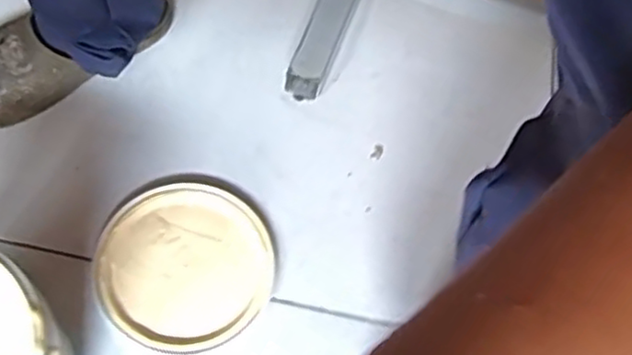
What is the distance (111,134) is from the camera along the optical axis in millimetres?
748

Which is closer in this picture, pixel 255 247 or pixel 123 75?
pixel 255 247

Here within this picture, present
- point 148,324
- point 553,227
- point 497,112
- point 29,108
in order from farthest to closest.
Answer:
point 497,112
point 29,108
point 148,324
point 553,227

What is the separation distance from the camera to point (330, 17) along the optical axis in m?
0.794

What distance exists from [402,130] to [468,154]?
2.92 inches

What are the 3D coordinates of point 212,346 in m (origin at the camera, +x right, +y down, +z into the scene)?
(-0.097, 0.158, 0.650)

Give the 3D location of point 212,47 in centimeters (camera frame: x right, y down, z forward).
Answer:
(-12.1, -15.2, 81.0)

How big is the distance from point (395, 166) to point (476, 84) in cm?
14.9

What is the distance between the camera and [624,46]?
0.241 meters

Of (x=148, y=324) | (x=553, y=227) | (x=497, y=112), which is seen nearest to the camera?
(x=553, y=227)

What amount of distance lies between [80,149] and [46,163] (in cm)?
3.9

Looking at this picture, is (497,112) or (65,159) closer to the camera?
(65,159)

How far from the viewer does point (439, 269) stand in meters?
0.711

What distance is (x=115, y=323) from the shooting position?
64.7 centimetres

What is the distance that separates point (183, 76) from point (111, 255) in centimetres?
22.9

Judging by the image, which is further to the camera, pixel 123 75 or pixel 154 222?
pixel 123 75

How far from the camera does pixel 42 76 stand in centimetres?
70.4

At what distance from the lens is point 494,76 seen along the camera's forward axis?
0.830m

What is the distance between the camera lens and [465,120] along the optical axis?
2.611 ft

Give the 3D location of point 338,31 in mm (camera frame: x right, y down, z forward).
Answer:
(24, -162, 789)

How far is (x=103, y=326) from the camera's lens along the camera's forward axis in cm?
64.7

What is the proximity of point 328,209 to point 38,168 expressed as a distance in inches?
12.27

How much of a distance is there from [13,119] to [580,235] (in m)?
0.689
